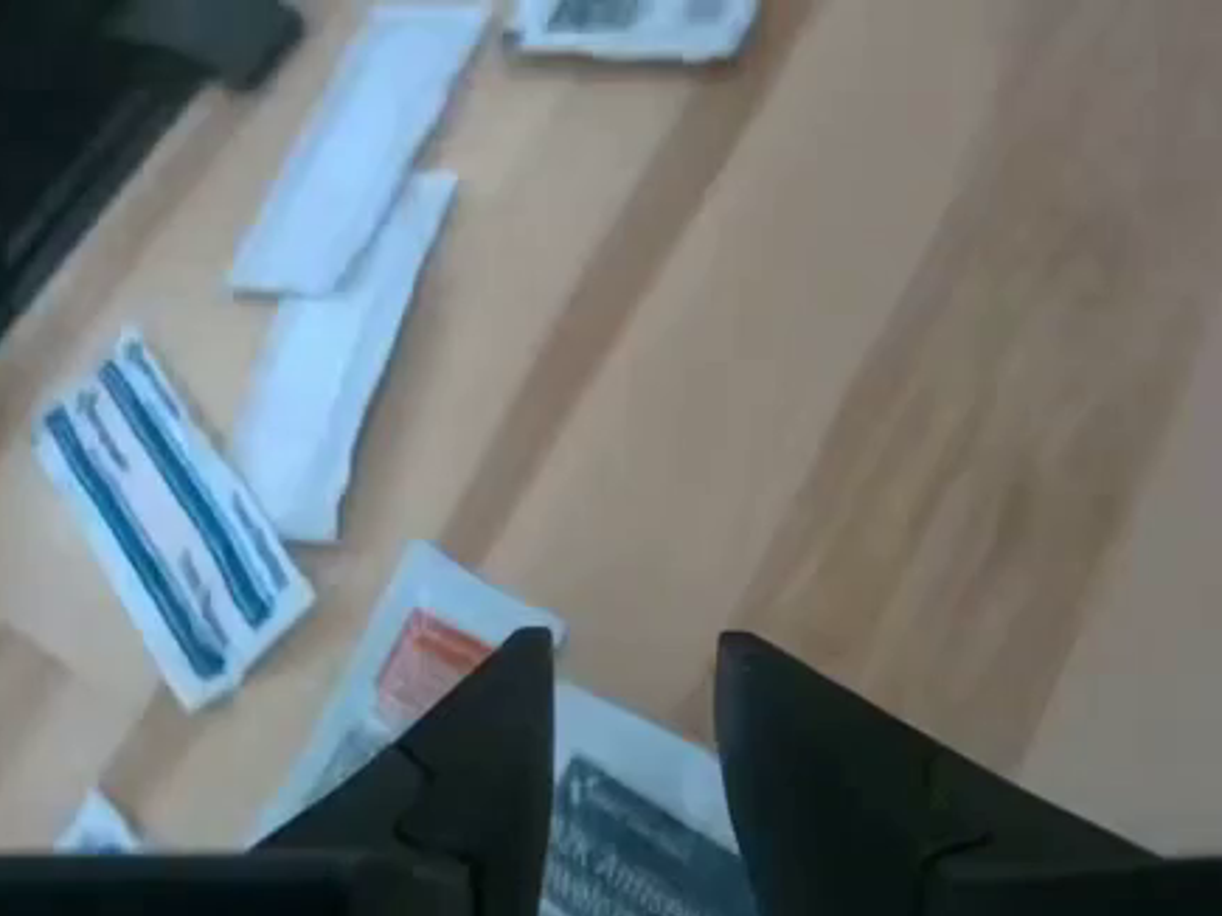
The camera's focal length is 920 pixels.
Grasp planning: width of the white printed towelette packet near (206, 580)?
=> The white printed towelette packet near (206, 580): about 3 centimeters.
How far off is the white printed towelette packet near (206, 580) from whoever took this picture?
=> Approximately 18 centimeters.
